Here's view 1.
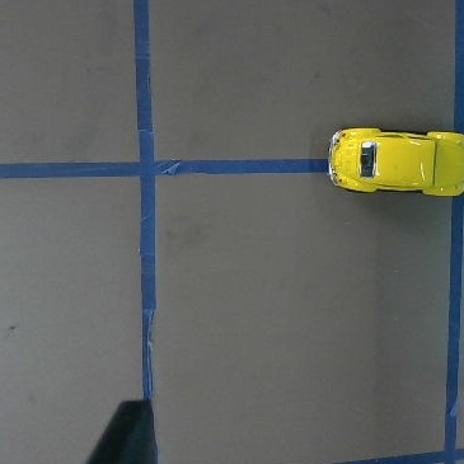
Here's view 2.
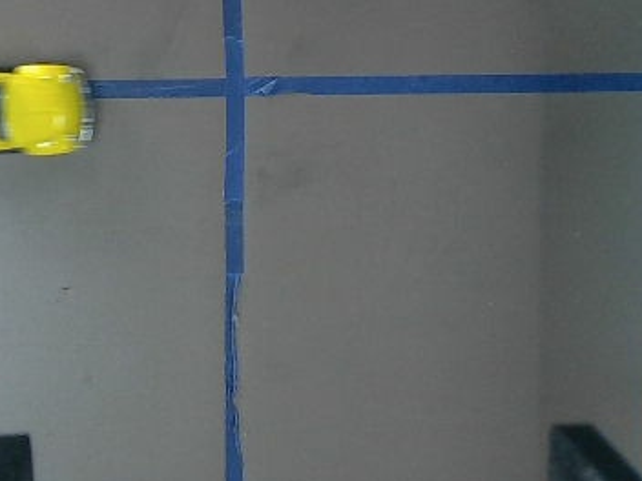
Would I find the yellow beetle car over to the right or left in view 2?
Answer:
Left.
